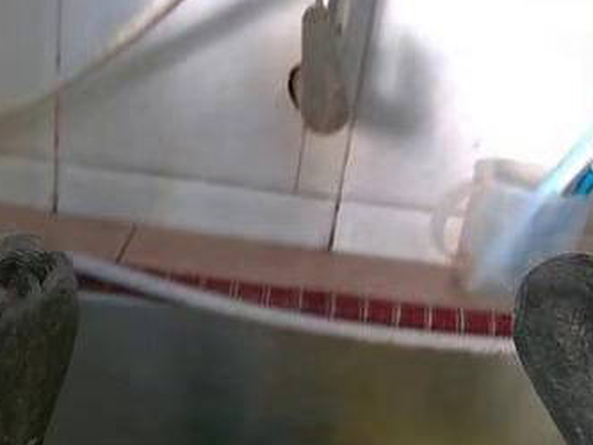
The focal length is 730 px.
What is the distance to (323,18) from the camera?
0.367m

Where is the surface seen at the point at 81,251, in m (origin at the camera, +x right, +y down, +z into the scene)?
(-0.132, 0.018, 0.430)

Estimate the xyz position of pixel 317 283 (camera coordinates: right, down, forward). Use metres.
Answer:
(0.013, 0.038, 0.442)

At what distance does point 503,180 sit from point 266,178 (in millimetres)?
149

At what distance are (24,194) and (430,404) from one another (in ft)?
0.970

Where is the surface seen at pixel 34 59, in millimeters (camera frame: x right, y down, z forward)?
(-166, -103, 441)

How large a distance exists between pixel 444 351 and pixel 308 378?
7.9 centimetres

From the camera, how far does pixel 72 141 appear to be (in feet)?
1.513

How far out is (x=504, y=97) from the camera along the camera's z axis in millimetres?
458

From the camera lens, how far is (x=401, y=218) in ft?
1.592

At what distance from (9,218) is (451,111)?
0.293 m

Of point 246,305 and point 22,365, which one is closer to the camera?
point 22,365

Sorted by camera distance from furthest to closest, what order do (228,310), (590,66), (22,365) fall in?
(590,66) → (228,310) → (22,365)

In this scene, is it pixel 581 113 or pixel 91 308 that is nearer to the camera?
pixel 91 308

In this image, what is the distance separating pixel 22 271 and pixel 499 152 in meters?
0.423

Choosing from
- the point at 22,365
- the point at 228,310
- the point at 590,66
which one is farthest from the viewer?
the point at 590,66

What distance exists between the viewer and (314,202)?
1.578 ft

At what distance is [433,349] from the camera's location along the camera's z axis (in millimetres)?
412

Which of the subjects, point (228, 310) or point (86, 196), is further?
point (86, 196)

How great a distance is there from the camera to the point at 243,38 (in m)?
0.441

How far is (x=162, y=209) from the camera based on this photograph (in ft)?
1.571

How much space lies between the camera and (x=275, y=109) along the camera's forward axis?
45.8 centimetres

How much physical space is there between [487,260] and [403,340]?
0.075 metres
